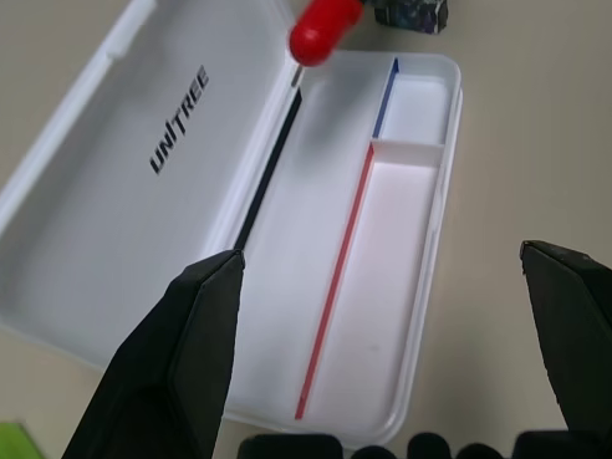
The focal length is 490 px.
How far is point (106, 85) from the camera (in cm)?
15.4
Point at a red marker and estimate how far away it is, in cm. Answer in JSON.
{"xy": [335, 10], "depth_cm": 17.4}
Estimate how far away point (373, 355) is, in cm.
19.5
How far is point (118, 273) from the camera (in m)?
0.167
